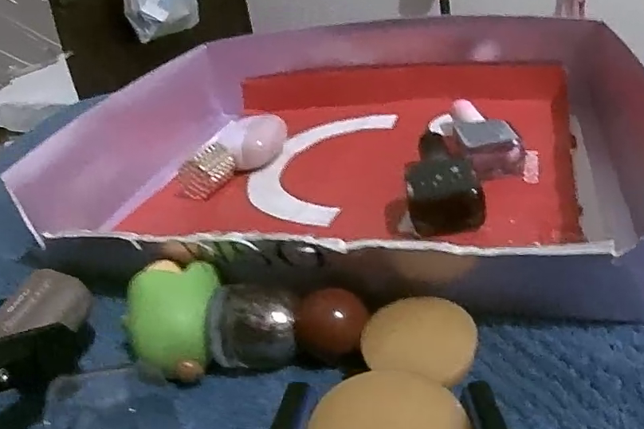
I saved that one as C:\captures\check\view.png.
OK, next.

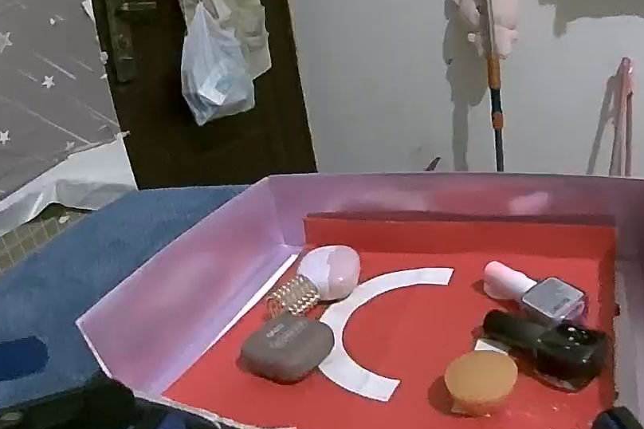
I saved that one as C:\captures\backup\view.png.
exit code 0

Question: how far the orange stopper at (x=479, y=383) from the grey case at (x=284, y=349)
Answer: About 0.116 m apart.

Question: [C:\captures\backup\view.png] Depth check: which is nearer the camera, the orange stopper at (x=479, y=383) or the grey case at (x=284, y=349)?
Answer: The orange stopper, it seems.

